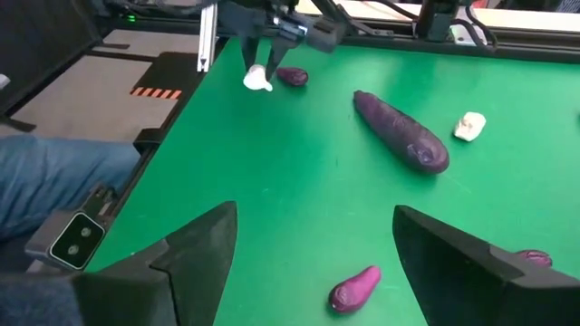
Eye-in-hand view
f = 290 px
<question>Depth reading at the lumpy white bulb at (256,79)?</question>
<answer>Approx. 38.0cm</answer>
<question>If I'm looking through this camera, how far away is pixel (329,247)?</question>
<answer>Approx. 28.8cm</answer>
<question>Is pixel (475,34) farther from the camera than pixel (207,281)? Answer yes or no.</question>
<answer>Yes</answer>
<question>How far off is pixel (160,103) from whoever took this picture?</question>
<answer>Approx. 182.3cm</answer>
